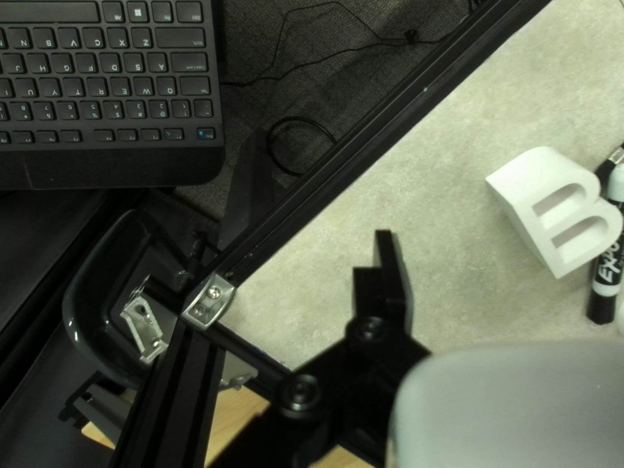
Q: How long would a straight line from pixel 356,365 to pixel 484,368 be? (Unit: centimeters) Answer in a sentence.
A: A straight line from pixel 356,365 to pixel 484,368 would be 3.4 cm long.
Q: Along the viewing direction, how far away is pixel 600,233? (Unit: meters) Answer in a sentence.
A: Looking through the camera, pixel 600,233 is about 0.265 m away.
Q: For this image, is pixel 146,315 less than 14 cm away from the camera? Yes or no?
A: no
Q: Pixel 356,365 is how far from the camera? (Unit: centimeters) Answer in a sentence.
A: From the viewpoint of this photo, pixel 356,365 is 10.4 cm away.
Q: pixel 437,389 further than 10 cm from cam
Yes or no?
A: no
